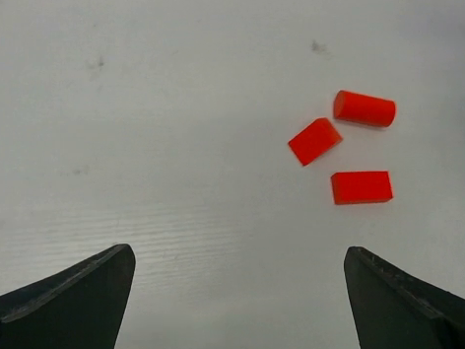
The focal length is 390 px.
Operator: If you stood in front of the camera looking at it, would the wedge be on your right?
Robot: no
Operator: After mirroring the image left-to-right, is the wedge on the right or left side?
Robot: left
